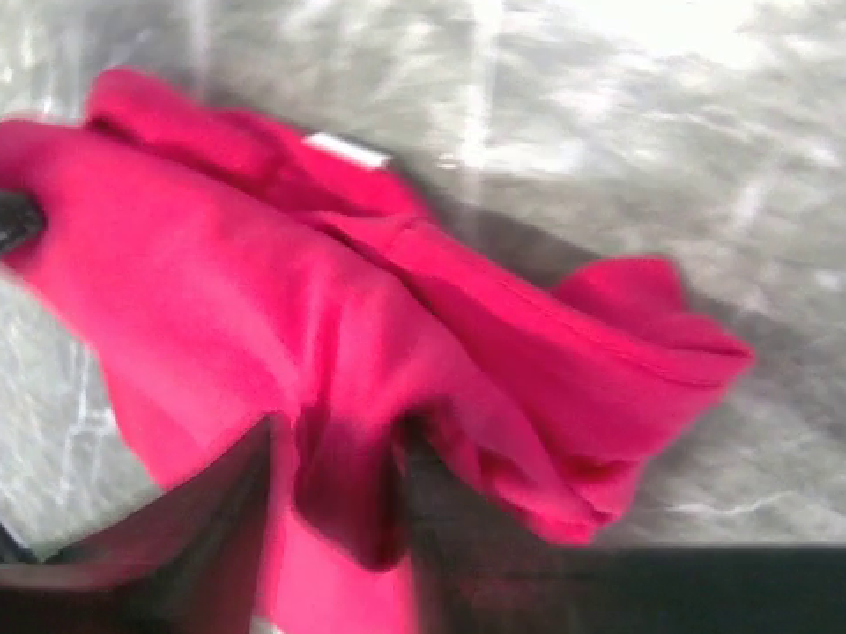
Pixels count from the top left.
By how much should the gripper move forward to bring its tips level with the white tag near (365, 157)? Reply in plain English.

Measured along the approach axis, the fingertips are short of the white tag near (365, 157) by 0.077 m.

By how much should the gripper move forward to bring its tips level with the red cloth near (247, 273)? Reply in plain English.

Measured along the approach axis, the fingertips are short of the red cloth near (247, 273) by 0.033 m.

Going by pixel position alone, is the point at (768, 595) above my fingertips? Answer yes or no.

No.

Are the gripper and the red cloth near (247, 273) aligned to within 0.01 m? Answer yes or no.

No.

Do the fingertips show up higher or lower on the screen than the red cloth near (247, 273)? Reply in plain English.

The fingertips are lower in the picture.

